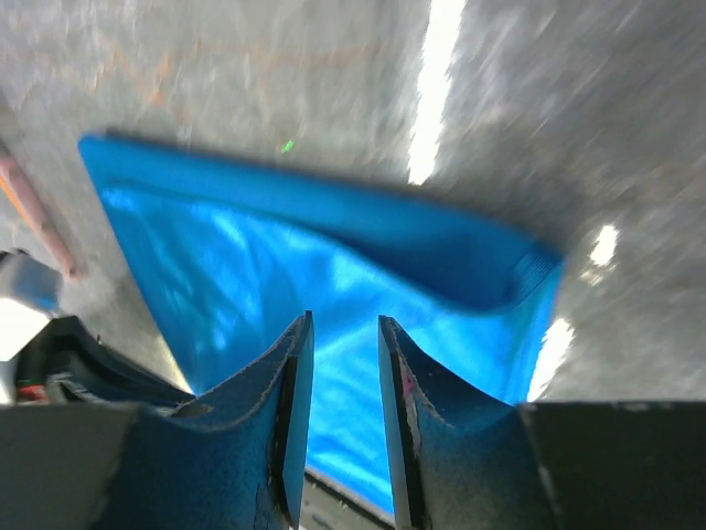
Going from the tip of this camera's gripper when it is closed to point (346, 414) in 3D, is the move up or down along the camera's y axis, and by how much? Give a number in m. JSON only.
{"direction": "down", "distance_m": 0.073}

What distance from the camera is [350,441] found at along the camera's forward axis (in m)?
0.29

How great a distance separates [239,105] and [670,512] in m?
0.18

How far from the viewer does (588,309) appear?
14.7 centimetres

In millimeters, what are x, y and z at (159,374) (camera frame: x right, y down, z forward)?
(-190, 108, 425)

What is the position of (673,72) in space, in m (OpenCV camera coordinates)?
(0.076, -0.046, 0.101)

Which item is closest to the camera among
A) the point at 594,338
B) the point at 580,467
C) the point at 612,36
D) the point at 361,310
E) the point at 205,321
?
the point at 580,467

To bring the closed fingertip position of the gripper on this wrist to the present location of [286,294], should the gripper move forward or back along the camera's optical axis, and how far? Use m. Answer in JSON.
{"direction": "forward", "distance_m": 0.076}

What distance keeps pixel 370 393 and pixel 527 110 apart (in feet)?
0.57

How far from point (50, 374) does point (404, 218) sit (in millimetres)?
216

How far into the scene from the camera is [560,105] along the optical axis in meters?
0.12

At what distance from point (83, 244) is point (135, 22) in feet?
0.71

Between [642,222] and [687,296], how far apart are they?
2.8 centimetres

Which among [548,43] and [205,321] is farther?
[205,321]

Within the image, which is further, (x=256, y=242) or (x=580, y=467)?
(x=256, y=242)

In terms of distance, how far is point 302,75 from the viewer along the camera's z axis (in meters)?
0.15

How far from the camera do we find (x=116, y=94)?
211 millimetres

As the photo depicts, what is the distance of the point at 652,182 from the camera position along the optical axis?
0.12 m

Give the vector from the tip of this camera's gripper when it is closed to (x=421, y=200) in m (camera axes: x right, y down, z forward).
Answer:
(0.028, -0.044, 0.007)

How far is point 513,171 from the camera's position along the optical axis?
0.13 meters

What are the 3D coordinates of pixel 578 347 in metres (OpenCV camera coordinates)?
(0.083, 0.030, 0.157)

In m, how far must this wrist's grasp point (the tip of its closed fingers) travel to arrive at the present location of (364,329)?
0.06

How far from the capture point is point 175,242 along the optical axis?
24.6cm

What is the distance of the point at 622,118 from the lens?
0.363 feet

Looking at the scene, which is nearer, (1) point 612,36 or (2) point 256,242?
(1) point 612,36

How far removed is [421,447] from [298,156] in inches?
5.37

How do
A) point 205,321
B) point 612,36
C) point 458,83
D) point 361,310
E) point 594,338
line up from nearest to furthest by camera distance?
point 612,36
point 458,83
point 594,338
point 361,310
point 205,321
